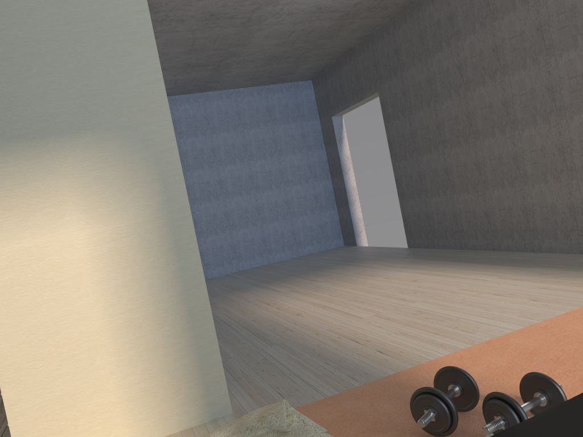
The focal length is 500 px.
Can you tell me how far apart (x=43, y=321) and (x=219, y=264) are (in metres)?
5.57

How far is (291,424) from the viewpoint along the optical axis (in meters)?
1.68

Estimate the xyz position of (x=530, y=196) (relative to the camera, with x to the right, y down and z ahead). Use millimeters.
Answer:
(2152, -197, 4539)

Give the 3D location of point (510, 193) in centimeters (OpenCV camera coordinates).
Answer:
(207, -24, 475)

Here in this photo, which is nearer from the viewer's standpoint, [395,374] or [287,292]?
[395,374]

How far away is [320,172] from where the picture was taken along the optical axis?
8.25m

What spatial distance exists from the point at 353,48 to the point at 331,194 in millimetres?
2417

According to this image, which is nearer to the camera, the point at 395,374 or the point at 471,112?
the point at 395,374

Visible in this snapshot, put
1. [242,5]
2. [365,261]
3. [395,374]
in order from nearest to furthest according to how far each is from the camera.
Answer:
1. [395,374]
2. [242,5]
3. [365,261]

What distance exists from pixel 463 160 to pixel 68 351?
4339 millimetres

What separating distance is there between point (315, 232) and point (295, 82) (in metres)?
2.44

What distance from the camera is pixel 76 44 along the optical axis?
2145 millimetres

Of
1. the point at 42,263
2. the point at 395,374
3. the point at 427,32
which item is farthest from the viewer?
the point at 427,32

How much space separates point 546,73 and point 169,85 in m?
4.69

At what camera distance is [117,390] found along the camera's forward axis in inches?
84.9

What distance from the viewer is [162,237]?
2.24 metres

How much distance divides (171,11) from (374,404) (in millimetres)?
3818

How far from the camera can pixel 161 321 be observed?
223 centimetres

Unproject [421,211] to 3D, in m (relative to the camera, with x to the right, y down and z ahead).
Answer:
(1.58, -0.08, 6.14)

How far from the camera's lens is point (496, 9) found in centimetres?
448

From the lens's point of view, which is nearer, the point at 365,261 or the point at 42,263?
the point at 42,263

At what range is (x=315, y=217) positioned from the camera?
8.19m

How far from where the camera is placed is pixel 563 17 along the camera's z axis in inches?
153
